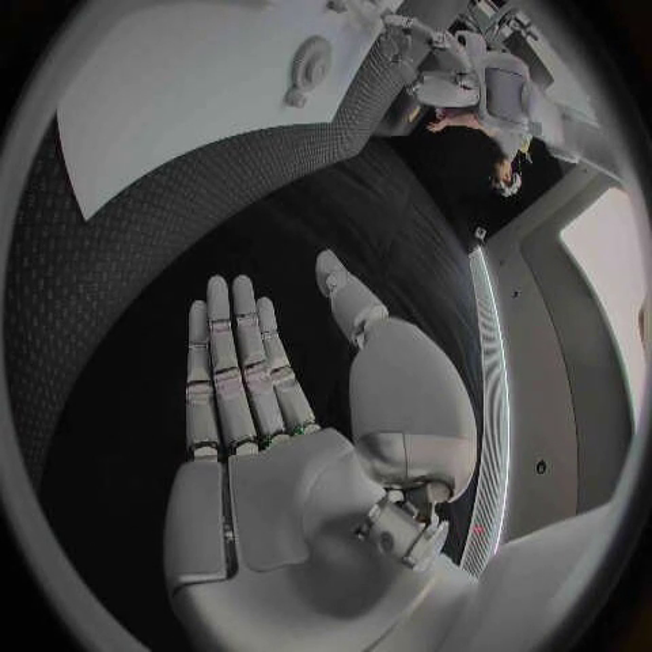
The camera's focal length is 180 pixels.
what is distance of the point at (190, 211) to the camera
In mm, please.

168

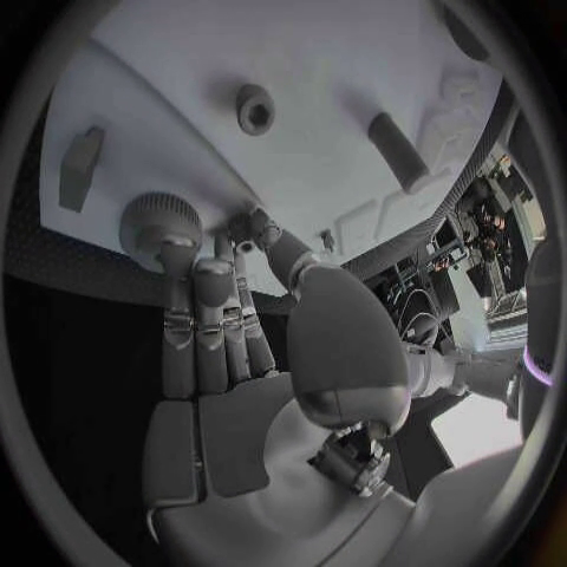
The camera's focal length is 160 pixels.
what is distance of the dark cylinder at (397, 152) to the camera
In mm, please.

55

